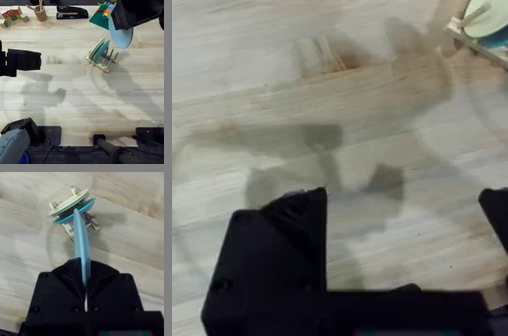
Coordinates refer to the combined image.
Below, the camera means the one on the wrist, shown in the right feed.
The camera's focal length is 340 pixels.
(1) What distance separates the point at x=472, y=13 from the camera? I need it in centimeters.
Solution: 42.2
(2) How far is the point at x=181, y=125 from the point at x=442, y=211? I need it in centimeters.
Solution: 34.4
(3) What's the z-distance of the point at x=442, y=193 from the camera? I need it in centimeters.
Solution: 45.8
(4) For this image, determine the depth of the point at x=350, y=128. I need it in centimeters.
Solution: 42.7
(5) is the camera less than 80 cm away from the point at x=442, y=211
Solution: Yes.
